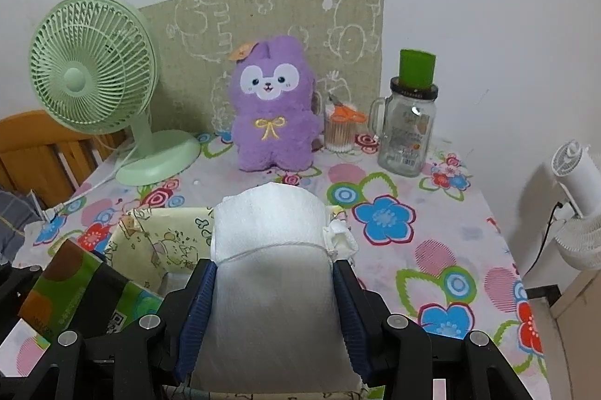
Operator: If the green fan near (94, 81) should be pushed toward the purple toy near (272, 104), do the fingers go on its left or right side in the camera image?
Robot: left
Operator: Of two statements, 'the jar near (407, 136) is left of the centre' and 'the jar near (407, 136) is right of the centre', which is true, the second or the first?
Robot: the second
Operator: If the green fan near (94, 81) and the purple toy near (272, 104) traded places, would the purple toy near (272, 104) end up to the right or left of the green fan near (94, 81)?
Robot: left
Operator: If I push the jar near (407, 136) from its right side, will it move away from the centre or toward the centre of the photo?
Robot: toward the centre
